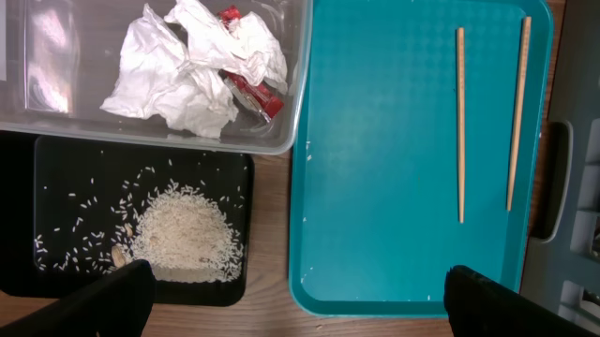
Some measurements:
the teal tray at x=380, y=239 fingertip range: 0.320 m
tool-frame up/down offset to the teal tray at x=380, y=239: 0.182 m down
